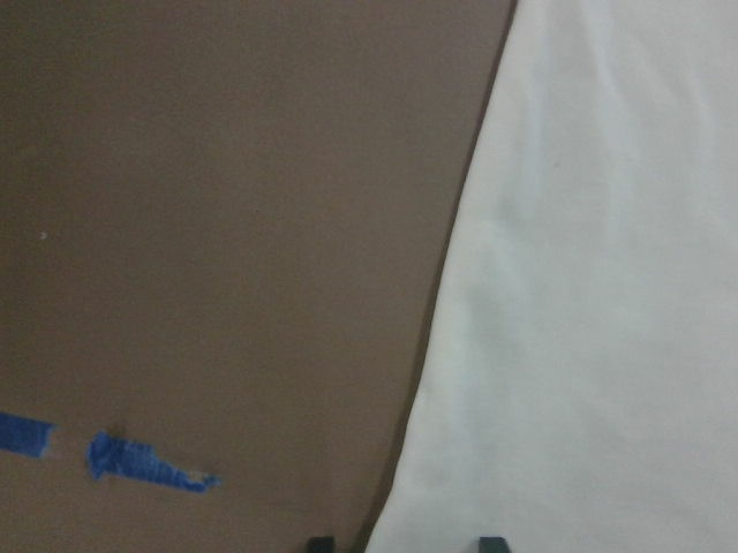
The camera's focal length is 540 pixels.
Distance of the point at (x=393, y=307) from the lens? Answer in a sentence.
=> From the viewpoint of this photo, the point at (x=393, y=307) is 15.5 cm away.
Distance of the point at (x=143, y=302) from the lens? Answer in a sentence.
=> From the viewpoint of this photo, the point at (x=143, y=302) is 15.3 cm away.
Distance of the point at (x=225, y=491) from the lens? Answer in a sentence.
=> From the viewpoint of this photo, the point at (x=225, y=491) is 15.2 cm away.
